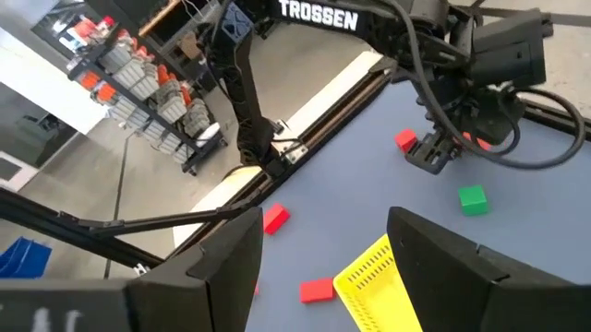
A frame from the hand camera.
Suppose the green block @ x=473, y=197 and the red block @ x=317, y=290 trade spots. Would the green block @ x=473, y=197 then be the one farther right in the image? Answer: no
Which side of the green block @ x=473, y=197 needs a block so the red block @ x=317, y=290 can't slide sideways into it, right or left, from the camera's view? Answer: left
